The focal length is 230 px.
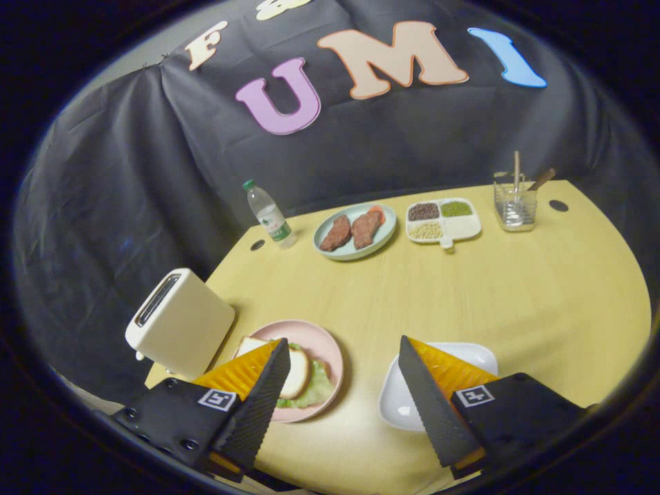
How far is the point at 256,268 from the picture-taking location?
1.991 feet

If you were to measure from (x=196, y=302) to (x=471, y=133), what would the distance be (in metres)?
0.806

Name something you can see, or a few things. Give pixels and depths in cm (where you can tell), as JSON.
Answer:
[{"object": "pale yellow wooden table", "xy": [452, 289], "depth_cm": 31.4}, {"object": "white rectangular tray", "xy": [399, 403], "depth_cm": 19.7}, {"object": "clear plastic water bottle", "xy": [268, 215]}, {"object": "leafy greens", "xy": [317, 391], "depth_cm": 23.4}, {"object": "cream toaster", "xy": [180, 323], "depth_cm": 32.3}, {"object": "round pink plate", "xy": [328, 350], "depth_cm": 29.3}]

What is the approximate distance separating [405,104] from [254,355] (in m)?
0.669

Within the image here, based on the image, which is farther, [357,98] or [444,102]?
[357,98]

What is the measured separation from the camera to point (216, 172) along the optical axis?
81.4cm

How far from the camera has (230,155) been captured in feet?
2.478

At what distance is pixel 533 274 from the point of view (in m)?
0.252

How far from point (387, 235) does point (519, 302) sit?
11.57 inches

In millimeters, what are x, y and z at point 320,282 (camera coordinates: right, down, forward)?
(-21, 81, 456)

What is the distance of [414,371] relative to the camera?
99mm

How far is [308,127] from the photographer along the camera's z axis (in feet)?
2.004

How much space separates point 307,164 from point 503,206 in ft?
1.984

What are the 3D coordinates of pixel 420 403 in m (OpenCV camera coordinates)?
(0.043, 0.090, 0.079)

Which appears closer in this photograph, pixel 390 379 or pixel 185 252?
pixel 390 379

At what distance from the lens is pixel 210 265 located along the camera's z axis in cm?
89.4

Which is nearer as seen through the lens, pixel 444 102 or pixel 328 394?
pixel 328 394

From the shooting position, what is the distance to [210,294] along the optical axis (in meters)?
0.405
